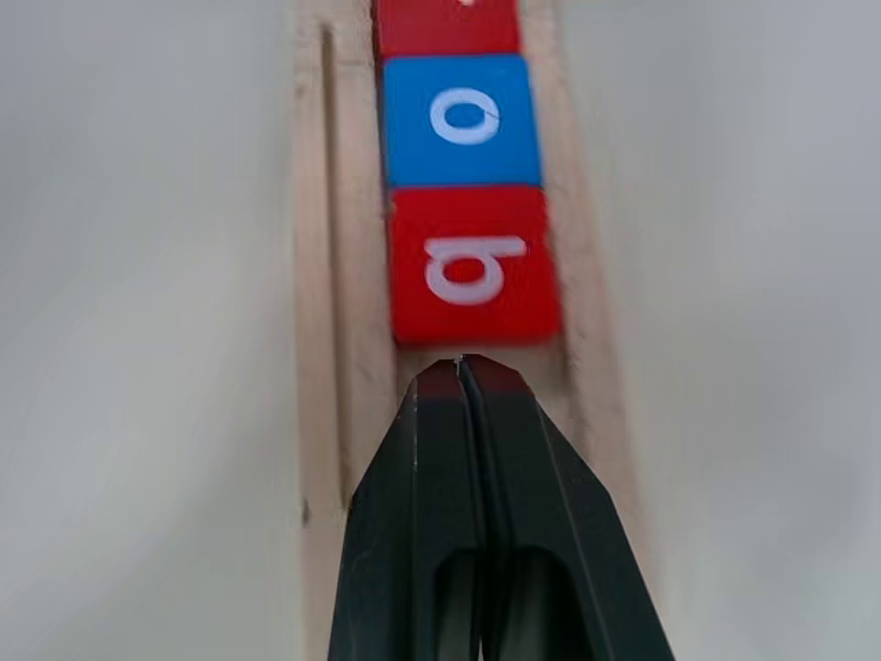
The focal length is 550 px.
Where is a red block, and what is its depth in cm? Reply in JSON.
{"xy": [472, 265], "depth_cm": 10.1}
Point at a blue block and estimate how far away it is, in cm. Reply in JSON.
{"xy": [460, 120], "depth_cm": 10.9}
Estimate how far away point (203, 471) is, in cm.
10.8
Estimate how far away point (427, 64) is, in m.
0.11
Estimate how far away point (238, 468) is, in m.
0.11
